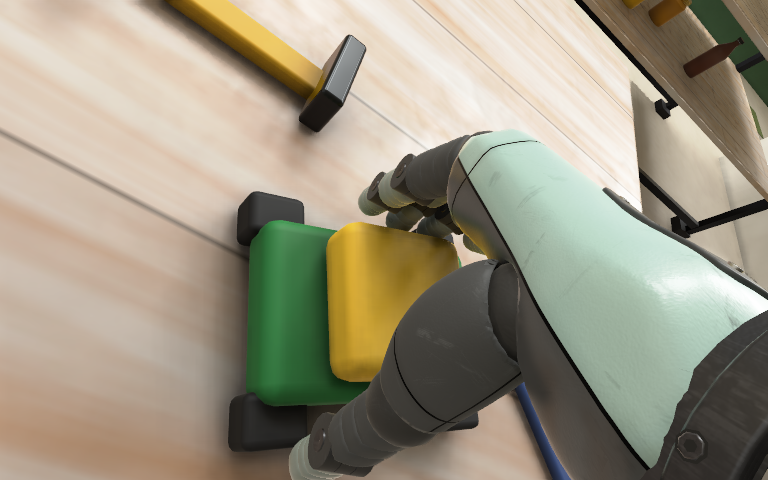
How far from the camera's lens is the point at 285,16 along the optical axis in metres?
0.296

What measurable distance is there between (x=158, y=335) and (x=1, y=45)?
137 millimetres

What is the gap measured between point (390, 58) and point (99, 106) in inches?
8.01

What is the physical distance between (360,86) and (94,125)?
165 mm

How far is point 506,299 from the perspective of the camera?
3.76 inches

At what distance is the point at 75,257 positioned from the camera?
0.599 feet

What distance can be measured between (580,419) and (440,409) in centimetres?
4.1

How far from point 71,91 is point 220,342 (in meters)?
0.128

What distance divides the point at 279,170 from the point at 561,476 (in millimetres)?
250

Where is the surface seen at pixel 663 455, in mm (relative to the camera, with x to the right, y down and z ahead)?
(38, 30, 64)

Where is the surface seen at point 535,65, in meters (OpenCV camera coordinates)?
(0.157, -0.181, 0.482)

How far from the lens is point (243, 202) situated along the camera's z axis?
22.1cm

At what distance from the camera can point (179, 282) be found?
0.202 meters

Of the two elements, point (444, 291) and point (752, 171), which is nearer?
point (444, 291)

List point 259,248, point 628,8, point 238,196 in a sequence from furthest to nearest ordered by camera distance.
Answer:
point 628,8 → point 238,196 → point 259,248

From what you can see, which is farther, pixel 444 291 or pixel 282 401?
pixel 282 401

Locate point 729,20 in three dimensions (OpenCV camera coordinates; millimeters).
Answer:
(3822, -2428, 5141)

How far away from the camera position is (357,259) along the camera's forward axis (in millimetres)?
190

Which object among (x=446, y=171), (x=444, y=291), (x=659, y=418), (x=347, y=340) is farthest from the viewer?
(x=347, y=340)

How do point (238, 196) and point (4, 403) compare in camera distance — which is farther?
point (238, 196)

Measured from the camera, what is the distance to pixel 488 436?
0.273 metres

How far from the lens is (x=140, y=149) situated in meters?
0.212

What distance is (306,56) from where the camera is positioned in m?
0.294
